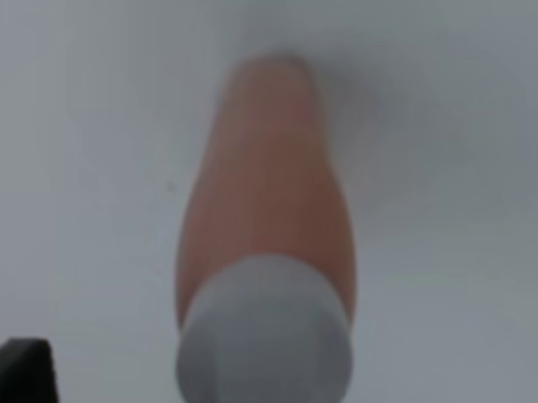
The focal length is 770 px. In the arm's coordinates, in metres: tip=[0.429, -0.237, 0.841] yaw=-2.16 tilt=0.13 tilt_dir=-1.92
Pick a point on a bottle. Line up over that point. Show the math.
Bottle: at (266, 263)
Spot straight below the gripper: (316, 320)
Offset right in the image: about -0.008 m
Offset up in the image: about 0.007 m
Image right, in the arm's axes = (cos(yaw), sin(yaw)) = (cos(-2.16), sin(-2.16)) = (-0.556, -0.831)
Image up, in the arm's axes = (-sin(yaw), cos(yaw)) = (0.831, -0.556)
Move = offset right * image right + offset up * image up = -0.008 * (-0.556, -0.831) + 0.007 * (0.831, -0.556) = (0.010, 0.003) m
Target = tip + move = (0.429, -0.237) + (0.010, 0.003) = (0.439, -0.234) m
Length of the move = sqrt(0.010^2 + 0.003^2) = 0.010 m
Lined up before moving (within 0.02 m)? 0.010 < 0.02, so yes
